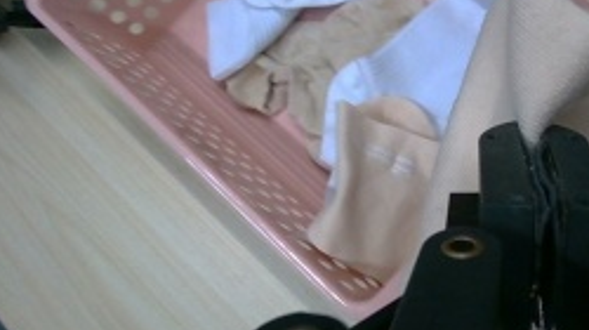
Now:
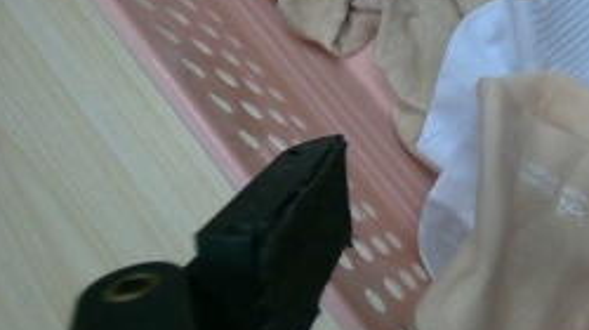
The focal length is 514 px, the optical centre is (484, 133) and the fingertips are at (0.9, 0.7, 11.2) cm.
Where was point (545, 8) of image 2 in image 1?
[378, 60]
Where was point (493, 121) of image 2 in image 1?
[343, 124]
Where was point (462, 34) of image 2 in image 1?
[336, 85]
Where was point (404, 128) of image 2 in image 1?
[311, 149]
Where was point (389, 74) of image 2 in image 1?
[299, 118]
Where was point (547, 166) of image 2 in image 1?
[384, 146]
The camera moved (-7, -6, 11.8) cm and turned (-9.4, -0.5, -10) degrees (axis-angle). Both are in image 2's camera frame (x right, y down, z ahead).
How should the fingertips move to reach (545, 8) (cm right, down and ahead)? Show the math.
Match in image 1: (378, 60)
Lens distortion: small
Corrected for the turn = (378, 60) rotated by (9.4, 0.5, 10) degrees = (401, -46)
Parallax in x = 401 − 545 = -144 px
Pixels from centre = 401 − 484 = -83 px
Depth = (focal length × move right − pixels from centre × move ahead) / parallax = (514 × (-7) − (-83) × 11.8) / (-144) = (-3598 − (-979.4)) / (-144) = -2618.6 / (-144) = 18.2 cm
Right of the camera = (x − centre x) × depth / focal length = (545 − 484) × 18.2 / 514 = 2.2 cm
Down from the camera = (y − centre y) × depth / focal length = (8 − 133) × 18.2 / 514 = -4.4 cm
From the fingertips = (right, down, depth) − fingertips = (2.2, -4.4, 18.2) − (0.9, 0.7, 11.2) = (1.3, -5.1, 7.0) cm
Between the fingers? no
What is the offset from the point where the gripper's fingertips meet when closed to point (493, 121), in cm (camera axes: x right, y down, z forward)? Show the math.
Match in image 1: (343, 124)
Lens distortion: small
Corrected for the turn = (343, 124) rotated by (9.4, 0.5, 10) degrees = (356, 15)
Parallax in x = 356 − 493 = -137 px
Pixels from centre = 356 − 484 = -128 px
Depth = (focal length × move right − pixels from centre × move ahead) / parallax = (514 × (-7) − (-128) × 11.8) / (-137) = (-3598 − (-1510.4)) / (-137) = -2087.6 / (-137) = 15.2 cm
Right of the camera = (x − centre x) × depth / focal length = (493 − 484) × 15.2 / 514 = 0.3 cm
Down from the camera = (y − centre y) × depth / focal length = (121 − 133) × 15.2 / 514 = -0.4 cm
From the fingertips = (right, down, depth) − fingertips = (0.3, -0.4, 15.2) − (0.9, 0.7, 11.2) = (-0.6, -1.1, 4.0) cm
Between the fingers? no
